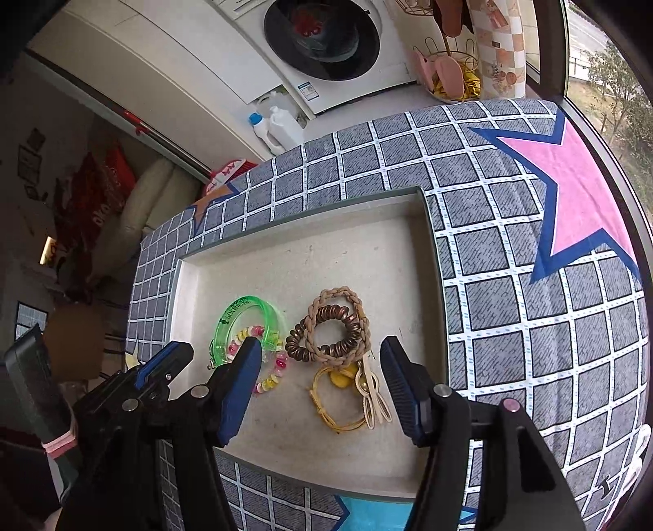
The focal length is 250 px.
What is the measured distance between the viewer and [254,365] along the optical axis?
104 millimetres

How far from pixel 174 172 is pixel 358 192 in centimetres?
125.3

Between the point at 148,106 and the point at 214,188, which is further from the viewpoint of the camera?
the point at 214,188

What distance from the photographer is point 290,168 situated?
27.6 cm

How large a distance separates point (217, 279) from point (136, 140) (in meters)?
1.268

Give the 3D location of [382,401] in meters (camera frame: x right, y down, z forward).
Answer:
(0.043, 0.085, 0.155)

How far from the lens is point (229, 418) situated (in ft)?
0.228

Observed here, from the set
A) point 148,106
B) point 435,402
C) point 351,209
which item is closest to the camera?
point 435,402

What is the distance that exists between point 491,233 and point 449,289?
5.5 cm

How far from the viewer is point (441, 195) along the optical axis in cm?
18.0

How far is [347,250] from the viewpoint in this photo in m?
0.206

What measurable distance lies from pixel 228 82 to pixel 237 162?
0.453 meters

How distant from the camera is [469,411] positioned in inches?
2.40

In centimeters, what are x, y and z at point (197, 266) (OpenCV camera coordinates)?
(-16.1, -1.6, 30.4)

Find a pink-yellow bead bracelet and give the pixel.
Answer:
(271, 382)

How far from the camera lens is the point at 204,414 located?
66 mm

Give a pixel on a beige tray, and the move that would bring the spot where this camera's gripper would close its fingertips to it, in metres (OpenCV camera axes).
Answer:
(408, 253), offset (0.066, -0.056, 0.051)

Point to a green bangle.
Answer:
(249,304)

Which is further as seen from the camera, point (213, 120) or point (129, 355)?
point (213, 120)

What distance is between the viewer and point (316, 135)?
113.1 cm
